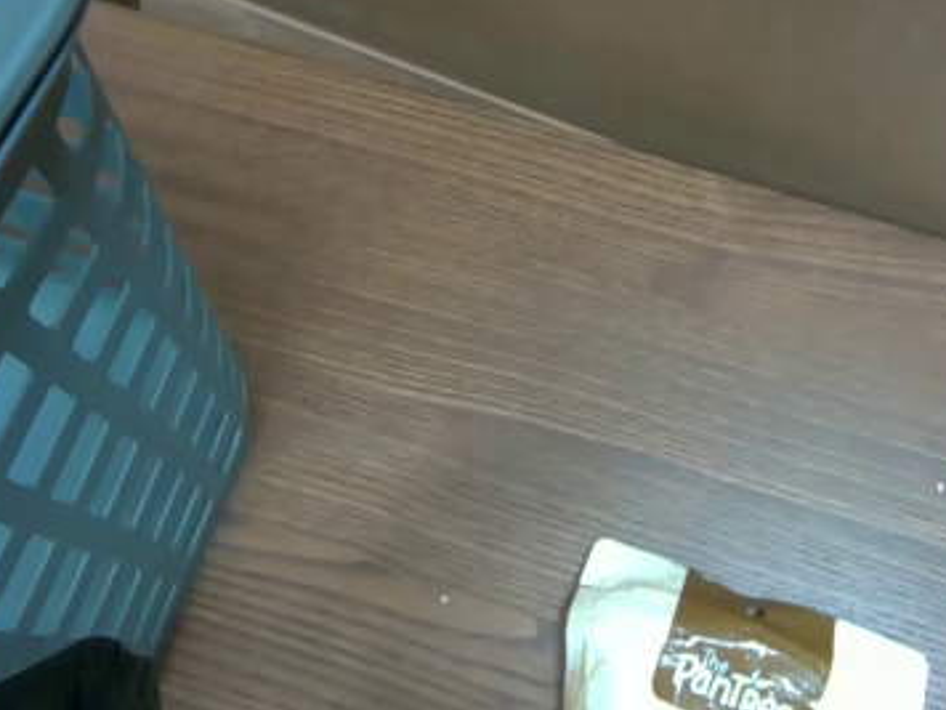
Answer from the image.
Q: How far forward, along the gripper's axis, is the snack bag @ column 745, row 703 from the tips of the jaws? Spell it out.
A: One hundred ninety-two millimetres
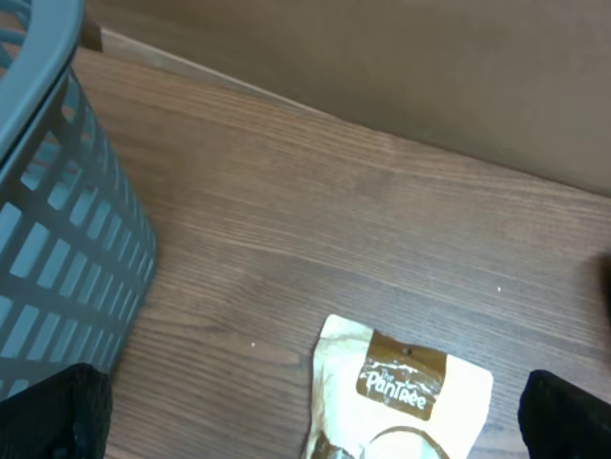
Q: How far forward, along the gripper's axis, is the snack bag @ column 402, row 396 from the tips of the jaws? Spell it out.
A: One hundred ninety-two millimetres
